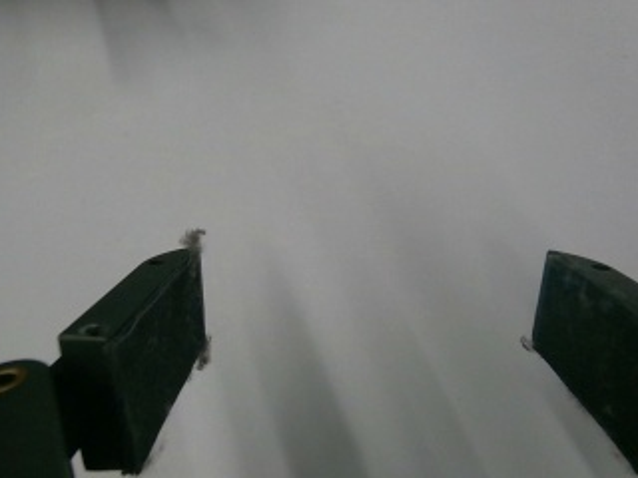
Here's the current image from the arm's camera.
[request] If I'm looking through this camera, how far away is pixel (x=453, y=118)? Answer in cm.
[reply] 18.3
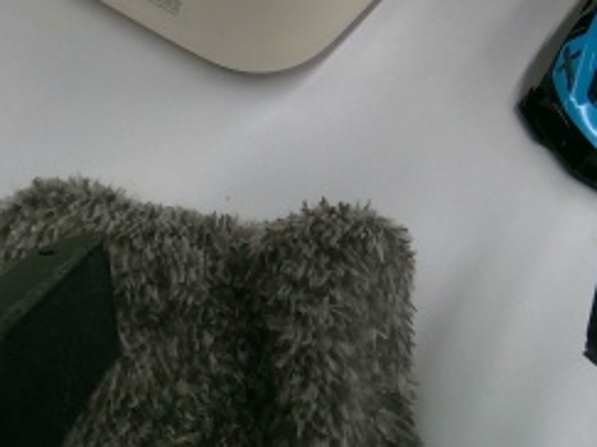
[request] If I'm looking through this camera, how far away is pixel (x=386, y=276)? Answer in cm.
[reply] 12.5
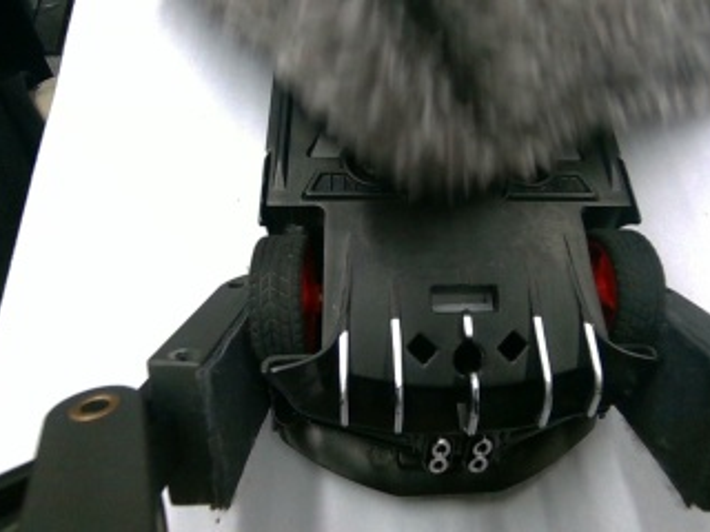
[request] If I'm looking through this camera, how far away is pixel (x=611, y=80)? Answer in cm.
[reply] 8.8
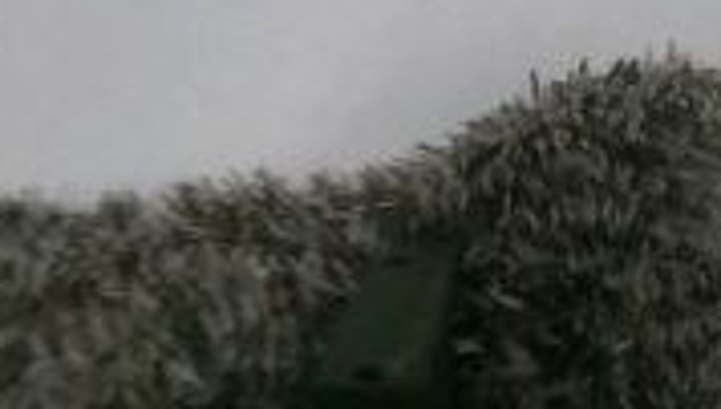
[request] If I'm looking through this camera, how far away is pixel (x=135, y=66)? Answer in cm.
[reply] 14.9
